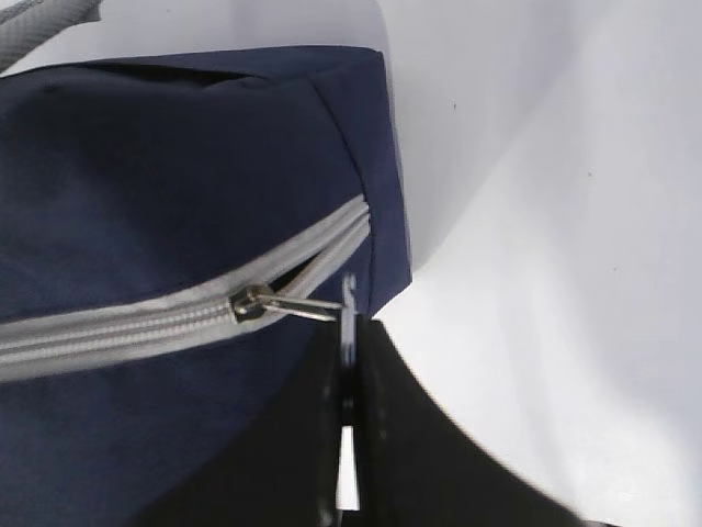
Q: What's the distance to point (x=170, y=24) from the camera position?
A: I'd estimate 33.4 centimeters.
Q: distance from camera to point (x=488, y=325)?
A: It's 30.6 centimeters away.
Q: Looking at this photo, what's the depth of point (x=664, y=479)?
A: I'd say 29.2 centimeters.
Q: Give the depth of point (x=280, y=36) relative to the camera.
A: Around 31.3 centimeters.
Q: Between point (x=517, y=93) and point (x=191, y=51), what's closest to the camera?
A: Point (x=517, y=93) is the nearer one.
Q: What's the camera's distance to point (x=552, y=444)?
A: About 30.8 centimeters.
